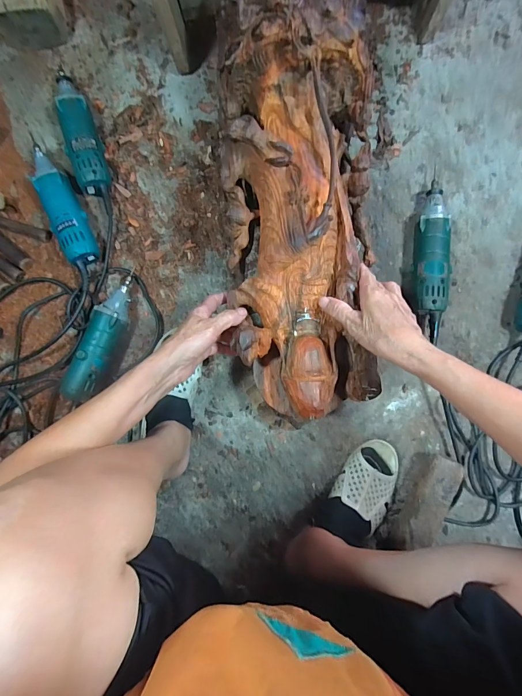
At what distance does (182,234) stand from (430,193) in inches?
16.11

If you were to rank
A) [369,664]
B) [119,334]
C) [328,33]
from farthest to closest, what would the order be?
[119,334], [328,33], [369,664]

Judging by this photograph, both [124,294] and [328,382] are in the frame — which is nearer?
[328,382]

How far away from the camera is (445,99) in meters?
0.601

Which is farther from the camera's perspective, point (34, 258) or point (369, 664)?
point (34, 258)

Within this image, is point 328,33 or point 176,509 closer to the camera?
point 328,33

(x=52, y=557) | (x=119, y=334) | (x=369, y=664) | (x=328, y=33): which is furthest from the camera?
(x=119, y=334)

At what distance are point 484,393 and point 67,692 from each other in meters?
0.334

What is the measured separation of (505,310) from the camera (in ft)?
1.920

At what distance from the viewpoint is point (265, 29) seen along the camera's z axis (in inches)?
16.82

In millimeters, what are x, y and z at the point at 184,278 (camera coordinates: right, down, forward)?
(-130, -118, 606)

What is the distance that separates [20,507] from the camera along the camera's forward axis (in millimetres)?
195

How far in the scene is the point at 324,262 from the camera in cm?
44.2

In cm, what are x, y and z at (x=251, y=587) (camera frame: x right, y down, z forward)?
(-1.6, 40.6, 60.1)

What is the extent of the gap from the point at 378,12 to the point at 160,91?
39.6 cm

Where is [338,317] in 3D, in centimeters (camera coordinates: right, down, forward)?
(9.0, -3.6, 41.1)

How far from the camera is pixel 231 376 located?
0.595 metres

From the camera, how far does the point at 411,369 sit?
34.6 cm

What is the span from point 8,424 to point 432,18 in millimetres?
946

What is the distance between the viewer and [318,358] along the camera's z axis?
436mm

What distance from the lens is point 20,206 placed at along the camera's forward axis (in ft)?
1.999

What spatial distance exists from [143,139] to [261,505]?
25.91 inches

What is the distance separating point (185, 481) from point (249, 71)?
2.000ft
